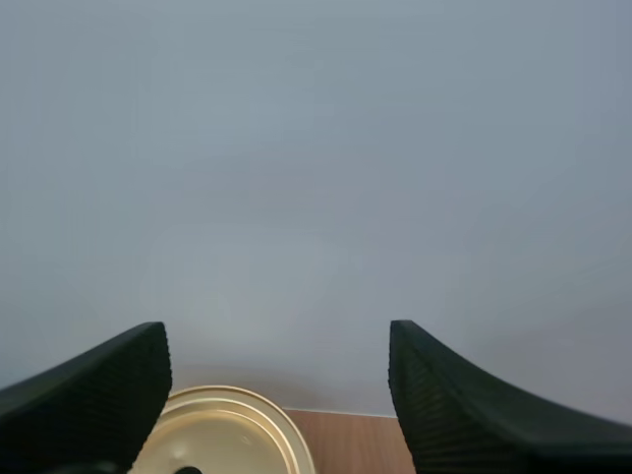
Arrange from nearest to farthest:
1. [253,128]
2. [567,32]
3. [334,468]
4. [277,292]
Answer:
1. [567,32]
2. [253,128]
3. [277,292]
4. [334,468]

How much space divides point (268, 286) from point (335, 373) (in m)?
0.119

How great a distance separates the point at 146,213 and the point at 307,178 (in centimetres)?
10.5

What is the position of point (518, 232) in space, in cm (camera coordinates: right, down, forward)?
(12.1, -0.3, 23.3)

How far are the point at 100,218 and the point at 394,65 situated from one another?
0.200 m

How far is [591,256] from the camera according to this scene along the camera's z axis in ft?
0.773

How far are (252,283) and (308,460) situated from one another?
0.451ft

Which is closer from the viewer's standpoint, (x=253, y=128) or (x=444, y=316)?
(x=253, y=128)

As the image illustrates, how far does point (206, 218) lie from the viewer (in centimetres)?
24.7

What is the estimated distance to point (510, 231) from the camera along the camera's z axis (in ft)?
0.767

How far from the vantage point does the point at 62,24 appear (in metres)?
0.181

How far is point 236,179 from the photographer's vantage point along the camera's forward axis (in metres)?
0.229

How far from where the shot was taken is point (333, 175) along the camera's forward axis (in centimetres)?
22.3

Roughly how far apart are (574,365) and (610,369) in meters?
0.031

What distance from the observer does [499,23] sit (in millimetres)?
169

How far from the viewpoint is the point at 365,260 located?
257 mm

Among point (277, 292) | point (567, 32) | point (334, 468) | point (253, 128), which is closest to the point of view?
point (567, 32)

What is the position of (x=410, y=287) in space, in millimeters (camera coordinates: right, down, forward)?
(64, 34, 266)

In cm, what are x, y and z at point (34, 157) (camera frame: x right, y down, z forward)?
(-16.4, -4.6, 23.0)

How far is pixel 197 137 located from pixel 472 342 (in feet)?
0.793

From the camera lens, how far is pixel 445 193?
22.4 cm

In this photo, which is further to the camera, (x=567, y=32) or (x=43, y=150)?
(x=43, y=150)
